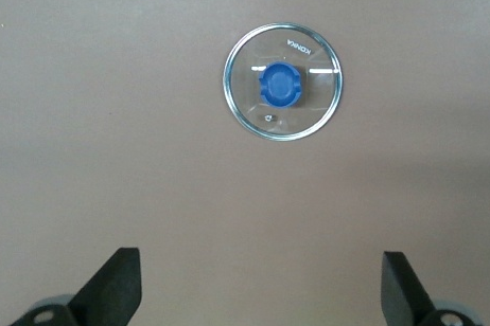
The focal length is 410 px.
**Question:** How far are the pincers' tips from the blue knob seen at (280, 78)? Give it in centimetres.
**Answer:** 40.6cm

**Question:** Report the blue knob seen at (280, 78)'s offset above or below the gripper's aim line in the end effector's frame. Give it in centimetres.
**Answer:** 8.3cm up

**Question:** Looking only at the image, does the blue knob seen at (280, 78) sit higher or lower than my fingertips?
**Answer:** higher

